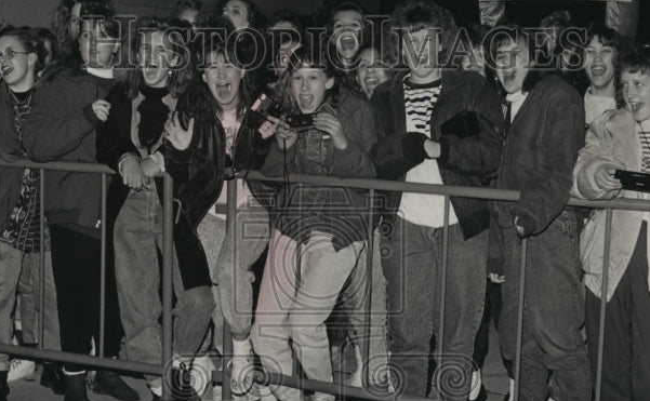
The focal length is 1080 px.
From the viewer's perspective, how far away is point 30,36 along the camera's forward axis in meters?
5.88

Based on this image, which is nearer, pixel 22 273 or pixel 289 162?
pixel 289 162

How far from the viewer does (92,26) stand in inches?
230

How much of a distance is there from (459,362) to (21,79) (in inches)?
110

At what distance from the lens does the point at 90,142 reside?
5764 mm

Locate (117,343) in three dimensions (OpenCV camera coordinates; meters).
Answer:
(-1.15, 0.79, 5.99)

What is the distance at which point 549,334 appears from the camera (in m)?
4.84

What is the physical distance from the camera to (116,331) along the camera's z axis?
599 centimetres

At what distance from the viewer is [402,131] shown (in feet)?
16.9

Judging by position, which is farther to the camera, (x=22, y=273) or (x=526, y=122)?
(x=22, y=273)

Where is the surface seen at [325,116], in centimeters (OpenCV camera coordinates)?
(0, -39, 501)

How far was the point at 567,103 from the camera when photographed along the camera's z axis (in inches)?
189

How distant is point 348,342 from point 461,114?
193 cm

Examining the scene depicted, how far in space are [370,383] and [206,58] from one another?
5.93 feet

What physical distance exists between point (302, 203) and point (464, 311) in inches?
36.2

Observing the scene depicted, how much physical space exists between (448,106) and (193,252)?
56.8 inches

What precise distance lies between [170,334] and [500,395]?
1990mm

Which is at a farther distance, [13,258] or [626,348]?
[13,258]

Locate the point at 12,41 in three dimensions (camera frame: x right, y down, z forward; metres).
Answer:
(-1.67, -0.85, 5.73)

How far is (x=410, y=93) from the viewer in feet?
17.0

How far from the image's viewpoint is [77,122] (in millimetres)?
5644
